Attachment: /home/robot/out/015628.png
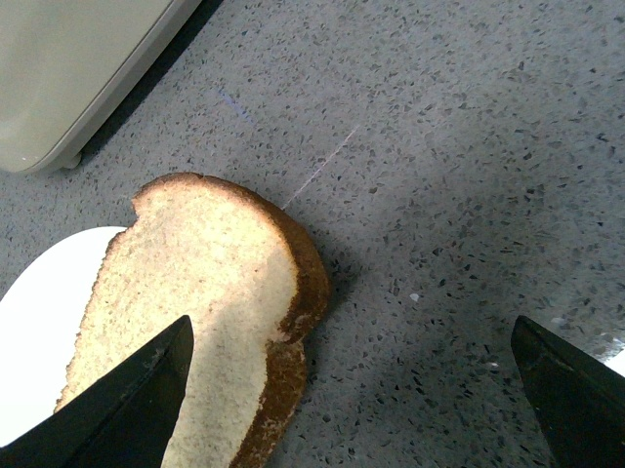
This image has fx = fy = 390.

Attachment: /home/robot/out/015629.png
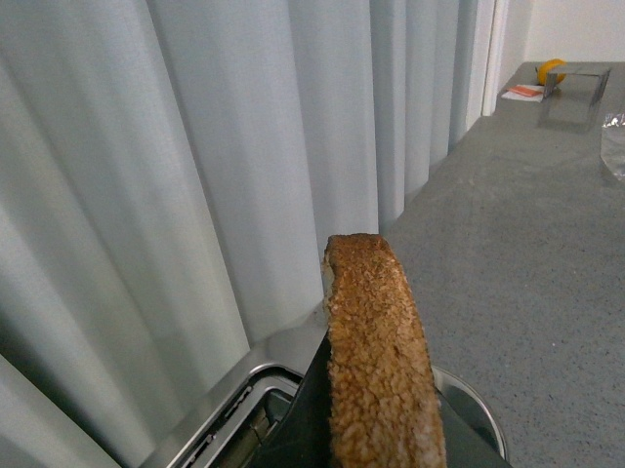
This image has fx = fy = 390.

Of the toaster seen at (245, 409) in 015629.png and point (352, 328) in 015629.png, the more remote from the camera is the toaster seen at (245, 409) in 015629.png.
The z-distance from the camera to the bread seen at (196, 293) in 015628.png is 13.1 cm.
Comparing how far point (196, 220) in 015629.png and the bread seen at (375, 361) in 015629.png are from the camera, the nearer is the bread seen at (375, 361) in 015629.png.
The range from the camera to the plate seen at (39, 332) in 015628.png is 21.1 cm.
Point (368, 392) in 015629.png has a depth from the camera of 6.6 cm.
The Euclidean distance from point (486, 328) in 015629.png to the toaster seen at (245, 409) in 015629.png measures 34.2 cm.
